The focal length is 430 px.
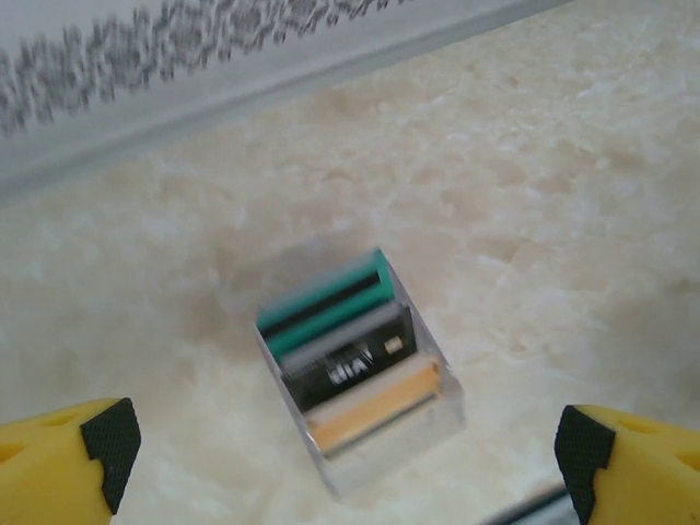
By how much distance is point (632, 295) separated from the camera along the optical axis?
0.346 meters

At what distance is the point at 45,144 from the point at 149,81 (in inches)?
4.79

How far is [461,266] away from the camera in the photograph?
363 mm

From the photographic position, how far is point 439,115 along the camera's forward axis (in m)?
0.442

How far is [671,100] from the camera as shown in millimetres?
441

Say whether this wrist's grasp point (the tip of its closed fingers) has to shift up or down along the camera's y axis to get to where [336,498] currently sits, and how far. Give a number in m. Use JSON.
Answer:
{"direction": "down", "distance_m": 0.122}

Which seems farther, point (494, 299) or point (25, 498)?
point (494, 299)

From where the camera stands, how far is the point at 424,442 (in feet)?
0.989

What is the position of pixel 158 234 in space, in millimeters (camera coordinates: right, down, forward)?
(-167, -28, 387)

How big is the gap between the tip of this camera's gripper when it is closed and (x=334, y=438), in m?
0.192

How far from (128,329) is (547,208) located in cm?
37.5

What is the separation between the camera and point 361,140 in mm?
429

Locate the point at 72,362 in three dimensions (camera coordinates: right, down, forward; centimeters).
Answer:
(-21.3, 7.6, 33.6)

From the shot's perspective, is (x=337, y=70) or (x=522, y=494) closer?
(x=522, y=494)

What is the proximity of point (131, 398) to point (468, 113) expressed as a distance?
0.405 m

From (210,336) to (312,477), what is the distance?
13.2cm

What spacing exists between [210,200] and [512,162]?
28.9 centimetres

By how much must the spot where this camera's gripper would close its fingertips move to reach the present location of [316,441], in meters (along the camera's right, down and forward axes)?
(-0.017, 0.074, 0.171)

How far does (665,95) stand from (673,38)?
0.319 ft

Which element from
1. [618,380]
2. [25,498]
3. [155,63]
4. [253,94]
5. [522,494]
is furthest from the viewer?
[253,94]

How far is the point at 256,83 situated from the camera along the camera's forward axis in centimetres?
46.3

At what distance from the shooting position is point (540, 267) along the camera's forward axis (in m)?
0.360

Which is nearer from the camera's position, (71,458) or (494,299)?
(71,458)

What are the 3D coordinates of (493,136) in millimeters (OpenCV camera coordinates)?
(150, -129, 427)

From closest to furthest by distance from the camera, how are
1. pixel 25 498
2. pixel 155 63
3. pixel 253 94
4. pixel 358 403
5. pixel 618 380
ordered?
pixel 25 498, pixel 358 403, pixel 618 380, pixel 155 63, pixel 253 94

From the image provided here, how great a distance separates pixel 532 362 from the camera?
325mm

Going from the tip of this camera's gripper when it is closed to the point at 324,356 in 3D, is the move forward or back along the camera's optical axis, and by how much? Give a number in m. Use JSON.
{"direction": "forward", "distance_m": 0.173}
